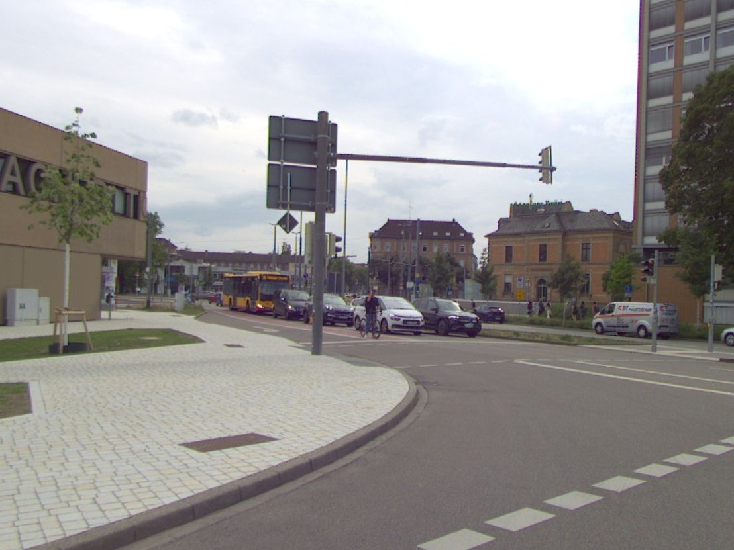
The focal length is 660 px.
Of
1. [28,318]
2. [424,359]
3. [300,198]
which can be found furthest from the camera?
[28,318]

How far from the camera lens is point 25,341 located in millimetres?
18544

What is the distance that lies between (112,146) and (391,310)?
14.5m

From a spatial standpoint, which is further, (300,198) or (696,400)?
(300,198)

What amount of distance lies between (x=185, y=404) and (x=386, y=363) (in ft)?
24.1

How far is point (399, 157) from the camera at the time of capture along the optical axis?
18367mm

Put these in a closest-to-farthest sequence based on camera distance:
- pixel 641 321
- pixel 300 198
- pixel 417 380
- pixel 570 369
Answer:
pixel 417 380 → pixel 570 369 → pixel 300 198 → pixel 641 321

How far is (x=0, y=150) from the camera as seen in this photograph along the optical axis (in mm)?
23250

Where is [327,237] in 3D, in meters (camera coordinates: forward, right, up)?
(17.69, -1.06, 0.96)

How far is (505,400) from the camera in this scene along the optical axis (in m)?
9.88

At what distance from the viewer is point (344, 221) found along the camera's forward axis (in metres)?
51.7

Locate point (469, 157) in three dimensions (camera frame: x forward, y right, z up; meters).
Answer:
(19.48, 3.00, 3.30)

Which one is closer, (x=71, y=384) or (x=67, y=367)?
(x=71, y=384)

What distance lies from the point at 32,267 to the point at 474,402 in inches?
827

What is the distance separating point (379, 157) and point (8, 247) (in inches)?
573

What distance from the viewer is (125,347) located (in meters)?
17.0

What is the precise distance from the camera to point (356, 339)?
22.2m

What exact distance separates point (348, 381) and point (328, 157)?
27.3 feet

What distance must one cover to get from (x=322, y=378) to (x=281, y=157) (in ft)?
24.7

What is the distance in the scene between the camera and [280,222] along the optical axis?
1734cm

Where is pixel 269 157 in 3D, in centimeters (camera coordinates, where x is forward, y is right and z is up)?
(1719, -254, 295)

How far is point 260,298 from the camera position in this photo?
46.3 m

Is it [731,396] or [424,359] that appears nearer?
[731,396]
